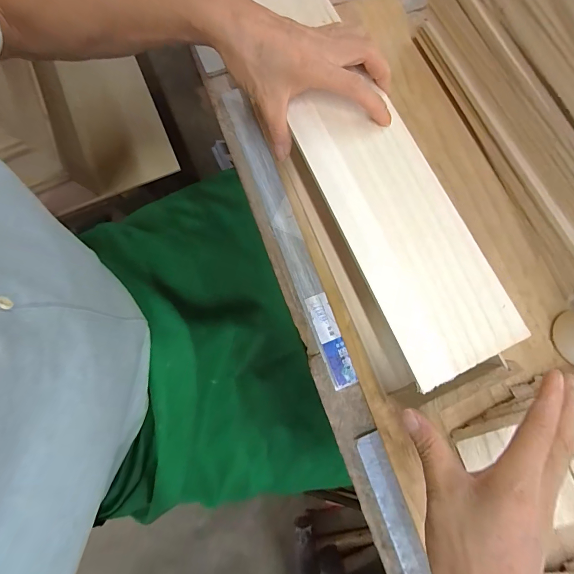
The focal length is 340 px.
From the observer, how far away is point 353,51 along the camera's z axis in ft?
0.834

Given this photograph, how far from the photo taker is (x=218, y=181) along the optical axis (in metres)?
0.553

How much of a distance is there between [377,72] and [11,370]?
12.96 inches

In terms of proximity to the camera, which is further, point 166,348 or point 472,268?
point 166,348

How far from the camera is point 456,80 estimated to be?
380 mm

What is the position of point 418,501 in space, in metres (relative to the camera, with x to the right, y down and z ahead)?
(0.129, 0.204, 0.346)

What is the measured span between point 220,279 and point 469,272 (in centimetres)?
34.9

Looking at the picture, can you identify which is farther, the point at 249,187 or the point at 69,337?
the point at 249,187

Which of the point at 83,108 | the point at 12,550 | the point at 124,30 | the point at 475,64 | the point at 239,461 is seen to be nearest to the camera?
the point at 12,550

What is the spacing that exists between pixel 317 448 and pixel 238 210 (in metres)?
0.355

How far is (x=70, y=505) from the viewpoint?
21.6 cm

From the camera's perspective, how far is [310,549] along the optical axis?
0.922 metres

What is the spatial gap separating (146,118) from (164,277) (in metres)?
0.445

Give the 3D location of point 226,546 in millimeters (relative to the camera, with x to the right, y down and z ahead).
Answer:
(-153, 672, 1001)

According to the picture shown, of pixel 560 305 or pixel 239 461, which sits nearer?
pixel 560 305

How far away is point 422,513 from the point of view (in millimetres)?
343

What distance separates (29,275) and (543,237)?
1.593ft

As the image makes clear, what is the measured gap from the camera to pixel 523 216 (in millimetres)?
380

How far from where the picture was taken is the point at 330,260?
0.380 meters

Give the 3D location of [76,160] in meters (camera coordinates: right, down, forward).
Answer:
(-0.414, -0.256, 0.680)

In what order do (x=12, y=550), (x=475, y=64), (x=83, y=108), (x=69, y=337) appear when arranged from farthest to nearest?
(x=83, y=108) > (x=475, y=64) > (x=69, y=337) > (x=12, y=550)

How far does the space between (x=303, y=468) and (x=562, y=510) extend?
10.75 inches

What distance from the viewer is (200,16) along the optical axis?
240 mm
